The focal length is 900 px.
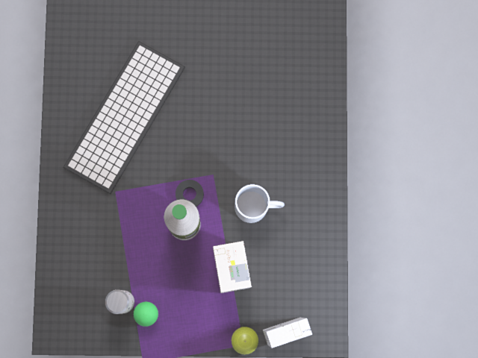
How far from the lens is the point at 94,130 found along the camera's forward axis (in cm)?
216.3

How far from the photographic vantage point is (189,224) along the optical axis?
194.1 centimetres

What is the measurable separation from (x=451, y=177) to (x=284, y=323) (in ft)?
3.615

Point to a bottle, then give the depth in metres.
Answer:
(182, 219), 1.886 metres

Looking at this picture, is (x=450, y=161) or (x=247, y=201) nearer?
(x=247, y=201)

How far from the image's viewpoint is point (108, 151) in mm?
2157

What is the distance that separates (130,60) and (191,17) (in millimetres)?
186

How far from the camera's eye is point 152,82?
2184 millimetres

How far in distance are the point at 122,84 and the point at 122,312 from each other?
21.83 inches

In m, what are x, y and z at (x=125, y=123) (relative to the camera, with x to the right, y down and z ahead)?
(-0.271, -0.133, 2.167)

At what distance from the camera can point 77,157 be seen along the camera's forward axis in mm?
2153

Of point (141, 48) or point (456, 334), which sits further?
point (456, 334)

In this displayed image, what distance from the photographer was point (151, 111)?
2.173 meters

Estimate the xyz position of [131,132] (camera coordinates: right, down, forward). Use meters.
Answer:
(-0.256, -0.112, 2.165)

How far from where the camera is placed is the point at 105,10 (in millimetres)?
2222

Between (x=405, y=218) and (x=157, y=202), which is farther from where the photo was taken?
(x=405, y=218)

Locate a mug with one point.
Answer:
(254, 203)

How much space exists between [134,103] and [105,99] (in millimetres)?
71

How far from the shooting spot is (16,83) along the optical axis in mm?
2961
